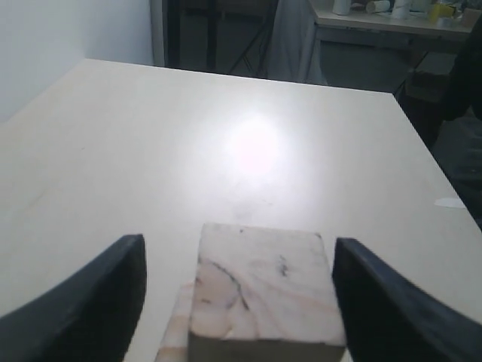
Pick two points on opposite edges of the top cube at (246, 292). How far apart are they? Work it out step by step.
Real size ≈ 3.9 cm
Edges: (193, 292), (334, 292)
Size in the image = 334 - 193 = 141 px
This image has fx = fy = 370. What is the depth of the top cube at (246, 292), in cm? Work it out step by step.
Depth = focal length * real size / size in the image = 370 * 3.9 / 141 = 10.2 cm
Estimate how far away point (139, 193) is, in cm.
47.7
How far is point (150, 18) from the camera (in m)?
1.29
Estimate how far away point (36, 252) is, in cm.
38.6
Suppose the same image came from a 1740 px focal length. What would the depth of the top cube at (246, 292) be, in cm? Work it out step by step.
Depth = focal length * real size / size in the image = 1740 * 3.9 / 141 = 48.1 cm
